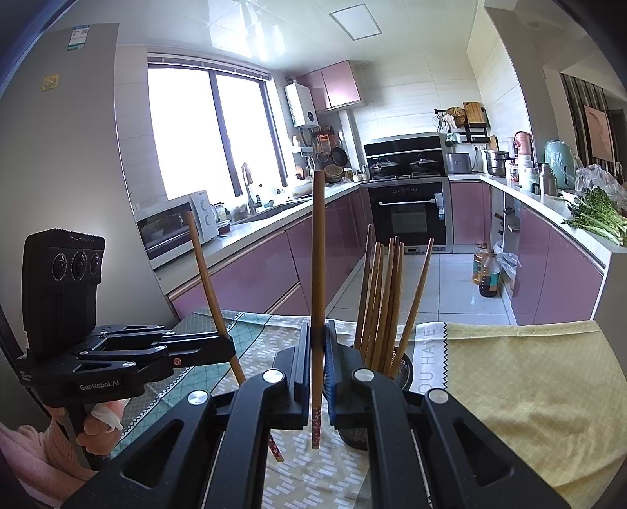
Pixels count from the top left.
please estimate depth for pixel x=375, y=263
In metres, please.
Around 0.24 metres

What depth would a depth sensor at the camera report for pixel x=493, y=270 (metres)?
Around 1.36 metres

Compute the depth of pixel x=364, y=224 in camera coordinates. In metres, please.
Around 2.45 metres

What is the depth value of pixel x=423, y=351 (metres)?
Around 0.32 metres

